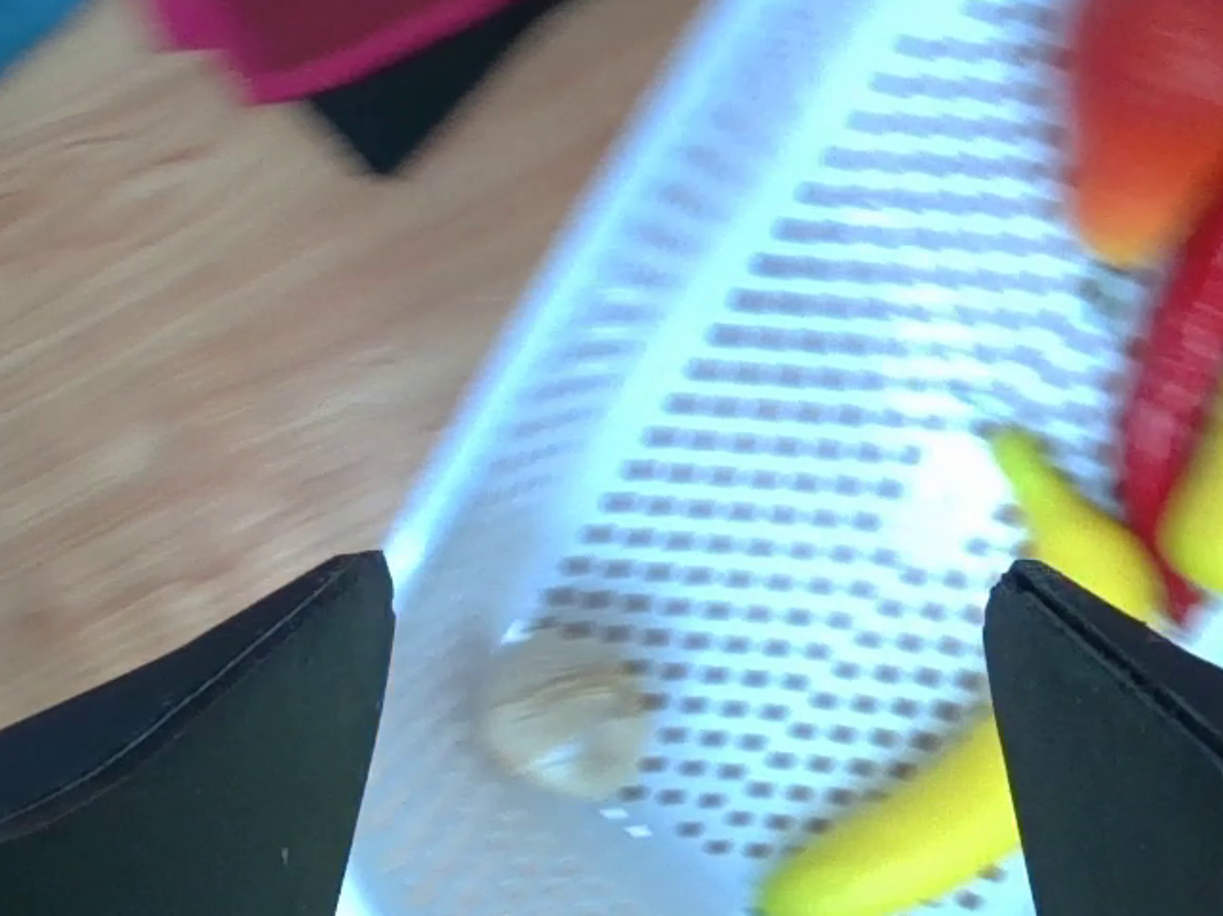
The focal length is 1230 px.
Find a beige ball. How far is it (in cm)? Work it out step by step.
Position in the image: (562, 709)
Edge pixels: (480, 685), (646, 740)
Span in the image = sqrt((646 - 480)^2 + (740 - 685)^2) = 175 px
Real span: about 5.3 cm
Distance from the camera = focal length * real span / span in the image = 1230 * 5.3 / 175 = 37.3 cm
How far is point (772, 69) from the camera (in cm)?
30.4
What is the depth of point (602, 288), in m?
0.293
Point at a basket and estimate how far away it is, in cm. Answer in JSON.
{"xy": [799, 309], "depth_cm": 35.9}
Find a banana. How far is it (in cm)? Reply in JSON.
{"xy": [905, 829], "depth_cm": 35.4}
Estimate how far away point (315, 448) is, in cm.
38.2
